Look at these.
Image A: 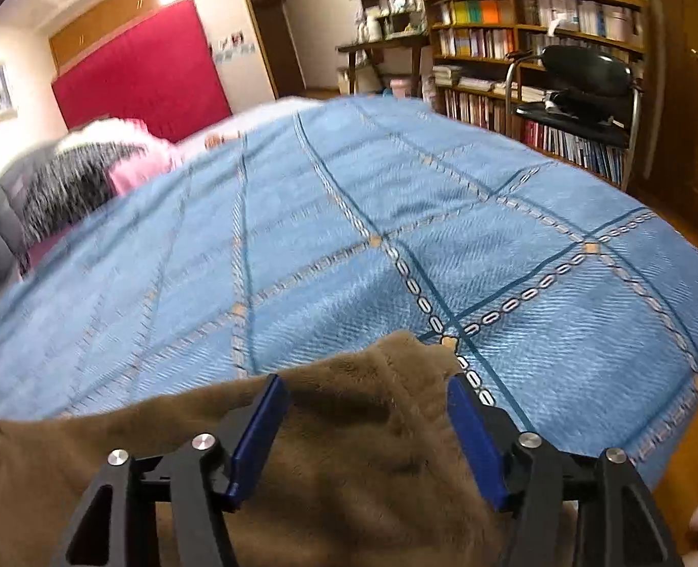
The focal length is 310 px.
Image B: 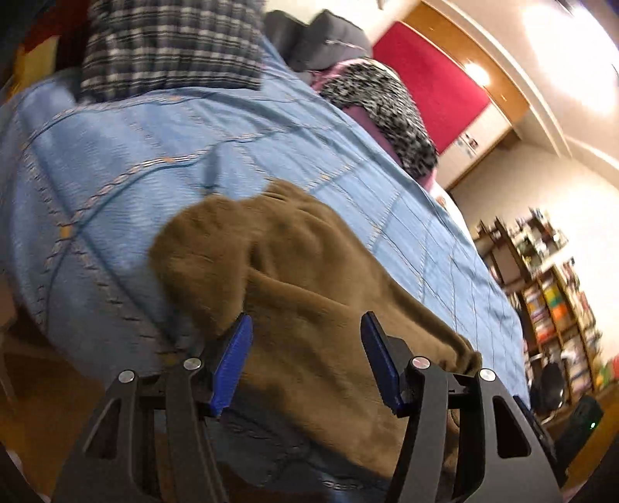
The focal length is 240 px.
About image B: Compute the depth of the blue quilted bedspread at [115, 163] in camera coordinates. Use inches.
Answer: ~5.8 inches
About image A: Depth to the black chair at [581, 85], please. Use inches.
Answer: ~32.6 inches
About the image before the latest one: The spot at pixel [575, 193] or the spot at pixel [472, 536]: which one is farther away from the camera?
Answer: the spot at pixel [575, 193]
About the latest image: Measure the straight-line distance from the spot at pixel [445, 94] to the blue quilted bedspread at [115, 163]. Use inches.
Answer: ~149.4 inches
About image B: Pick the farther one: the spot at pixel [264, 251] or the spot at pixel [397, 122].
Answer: the spot at pixel [397, 122]
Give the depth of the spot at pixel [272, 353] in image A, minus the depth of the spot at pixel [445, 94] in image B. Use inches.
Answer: -85.7 inches
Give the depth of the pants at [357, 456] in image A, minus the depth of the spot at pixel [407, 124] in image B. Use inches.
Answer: -32.2 inches
